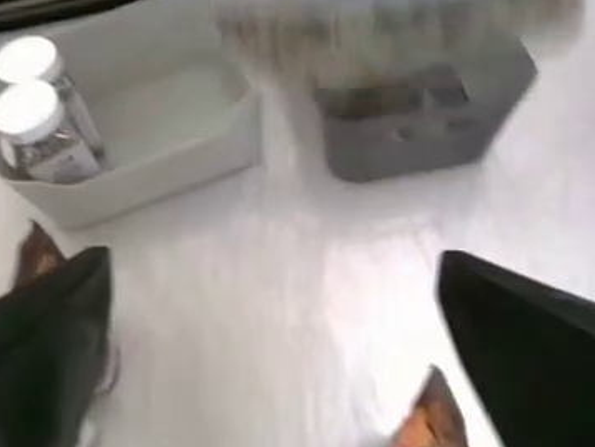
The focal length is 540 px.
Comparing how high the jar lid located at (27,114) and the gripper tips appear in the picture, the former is higher.
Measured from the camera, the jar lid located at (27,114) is 34.2 cm away.
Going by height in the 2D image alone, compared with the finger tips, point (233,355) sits lower.
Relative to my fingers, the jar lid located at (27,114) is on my left.
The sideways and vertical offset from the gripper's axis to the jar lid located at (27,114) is 13.9 cm to the left and 2.7 cm down.
